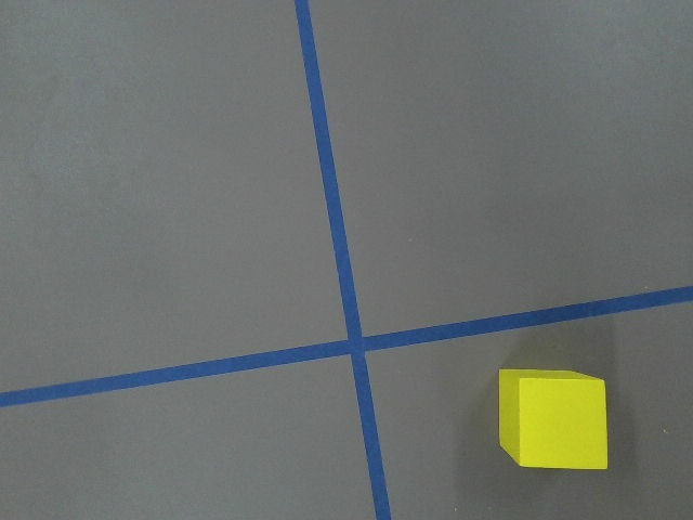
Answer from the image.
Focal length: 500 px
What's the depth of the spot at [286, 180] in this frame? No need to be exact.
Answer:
35 centimetres.
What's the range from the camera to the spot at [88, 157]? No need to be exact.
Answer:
36 centimetres.
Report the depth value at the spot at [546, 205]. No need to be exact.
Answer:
34 centimetres.
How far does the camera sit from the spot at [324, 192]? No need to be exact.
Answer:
35 centimetres.
